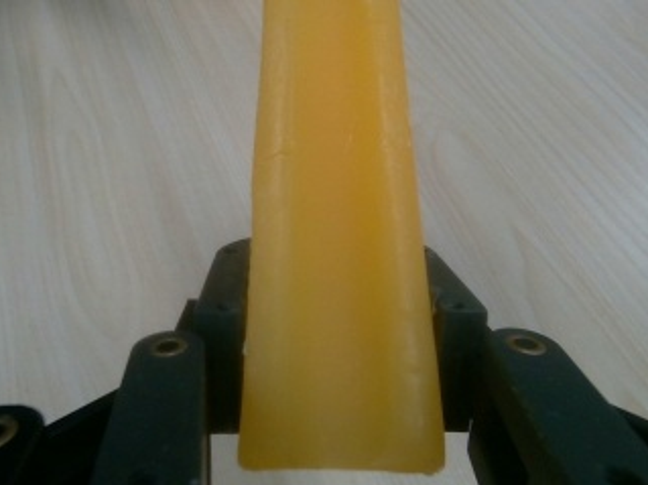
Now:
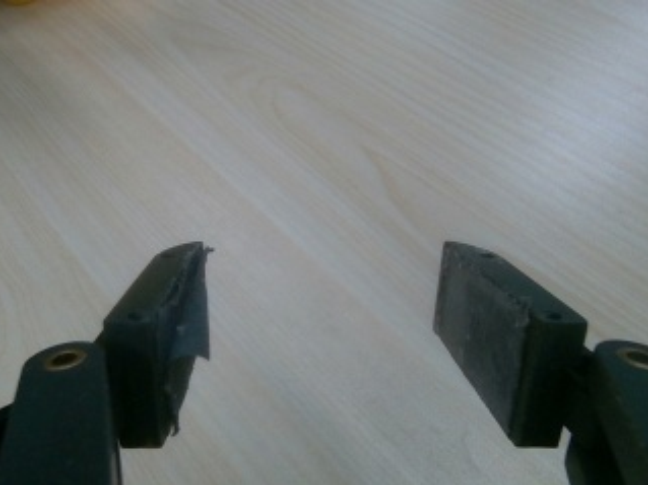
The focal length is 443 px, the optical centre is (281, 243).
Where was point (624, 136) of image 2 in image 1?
out of view
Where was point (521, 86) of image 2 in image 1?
out of view
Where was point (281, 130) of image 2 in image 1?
[434, 182]
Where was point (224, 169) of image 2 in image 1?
hidden
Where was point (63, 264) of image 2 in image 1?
[192, 264]
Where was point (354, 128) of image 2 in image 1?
[513, 203]
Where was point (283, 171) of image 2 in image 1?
[425, 230]
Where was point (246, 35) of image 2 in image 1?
[423, 58]
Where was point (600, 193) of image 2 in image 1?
out of view
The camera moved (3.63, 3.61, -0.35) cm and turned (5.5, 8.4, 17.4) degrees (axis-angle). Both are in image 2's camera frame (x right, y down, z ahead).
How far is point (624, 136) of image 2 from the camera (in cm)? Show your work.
In image 1: out of view, so can't triangulate
Depth by eye ≈ 24.0 cm
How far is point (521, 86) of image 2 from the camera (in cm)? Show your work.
In image 1: out of view, so can't triangulate
Depth by eye ≈ 26.4 cm
